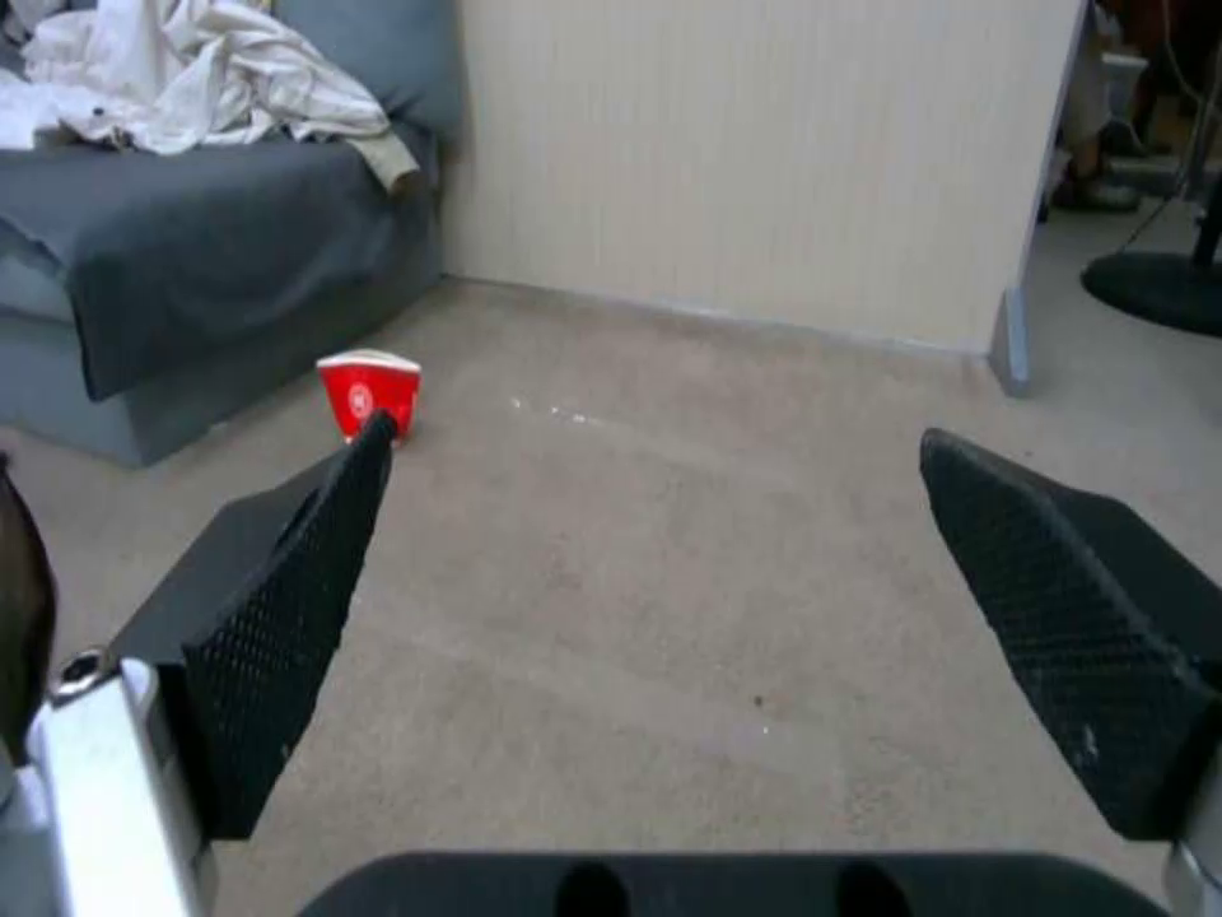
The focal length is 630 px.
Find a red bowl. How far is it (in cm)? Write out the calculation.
Location: (368, 390)
Edges: (327, 393), (418, 395)
Apparent size = √((418 - 327)² + (395 - 393)²) = 91 px
Real size ≈ 13.3 cm
Distance from the camera = focal length · real size / apparent size = 630 · 13.3 / 91 = 92.1 cm
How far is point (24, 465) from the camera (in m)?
0.879
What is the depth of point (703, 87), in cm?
116.5
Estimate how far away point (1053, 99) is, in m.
1.026
